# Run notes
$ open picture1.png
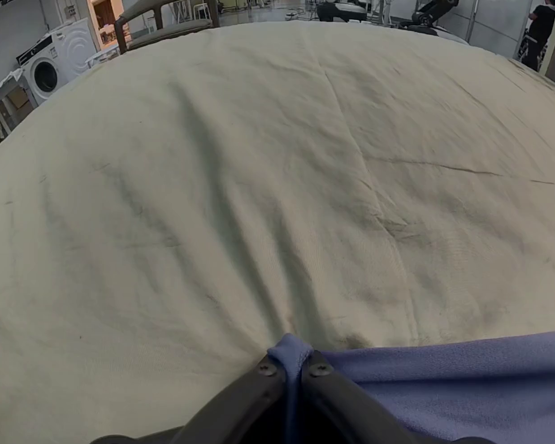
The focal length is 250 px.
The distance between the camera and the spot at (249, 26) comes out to 61.8 centimeters.
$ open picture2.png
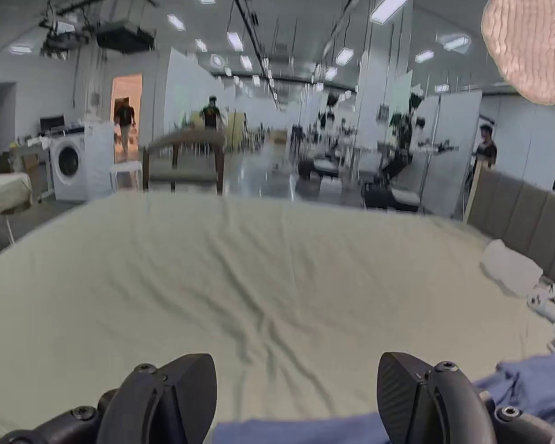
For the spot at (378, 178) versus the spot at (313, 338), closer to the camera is the spot at (313, 338).
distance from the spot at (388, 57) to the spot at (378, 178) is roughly 460.5 centimeters
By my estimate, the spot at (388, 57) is 519.7 centimeters from the camera.
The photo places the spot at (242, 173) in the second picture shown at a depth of 477.8 centimeters.
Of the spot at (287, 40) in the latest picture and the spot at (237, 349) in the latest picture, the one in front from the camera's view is the spot at (237, 349) in the latest picture.
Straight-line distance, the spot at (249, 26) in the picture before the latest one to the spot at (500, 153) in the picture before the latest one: 74.5 centimeters.
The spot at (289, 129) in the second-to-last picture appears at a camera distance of 19.7 centimeters.
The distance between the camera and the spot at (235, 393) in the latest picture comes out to 28.5 centimeters.
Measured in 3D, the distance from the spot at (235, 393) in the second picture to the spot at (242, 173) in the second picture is 467.9 centimeters.
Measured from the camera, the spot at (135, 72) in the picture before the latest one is 41.1 centimeters away.
